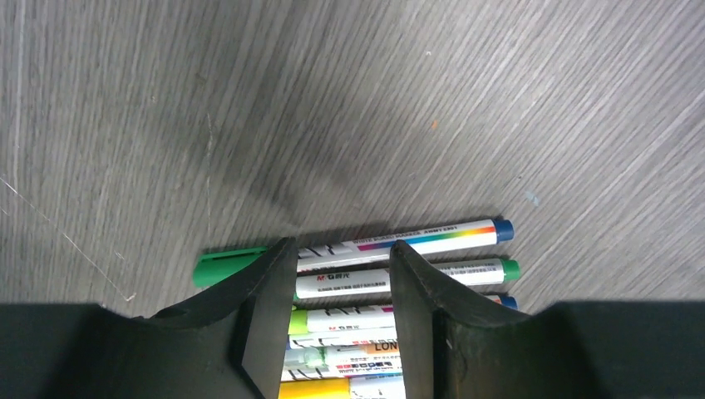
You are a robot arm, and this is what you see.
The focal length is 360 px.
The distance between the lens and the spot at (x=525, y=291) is 17cm.
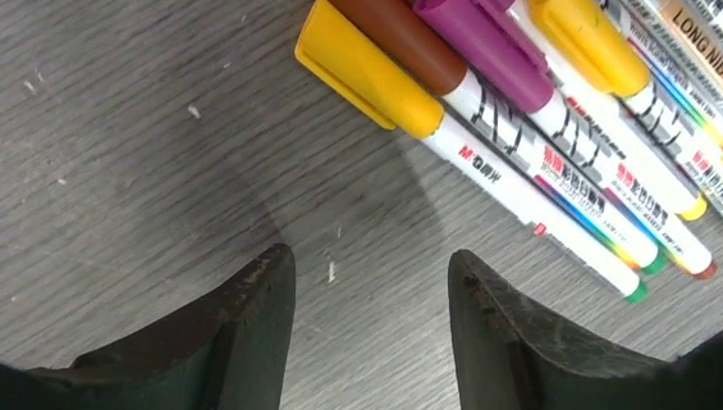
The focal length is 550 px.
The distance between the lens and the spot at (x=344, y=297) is 16cm.
